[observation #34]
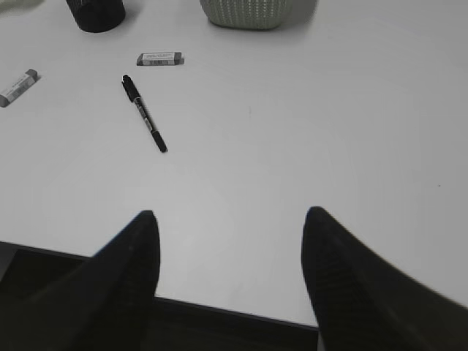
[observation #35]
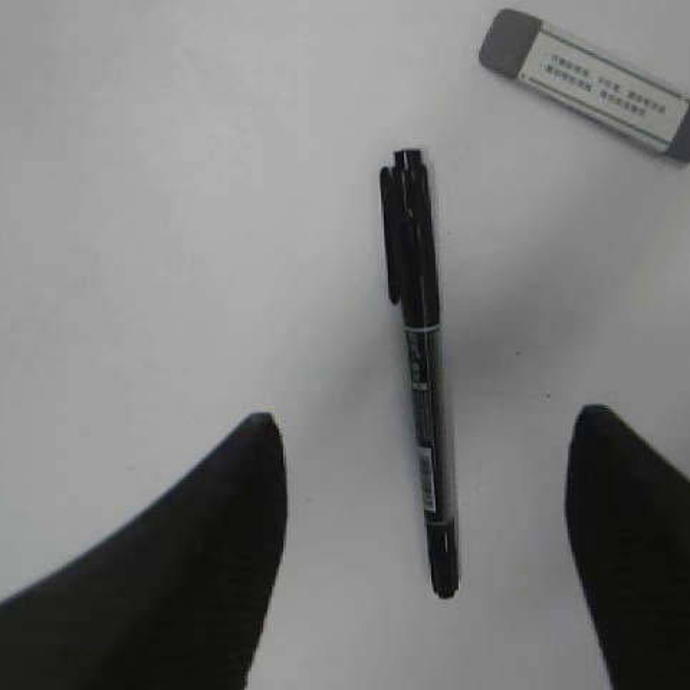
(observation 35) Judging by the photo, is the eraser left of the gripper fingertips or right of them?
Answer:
right
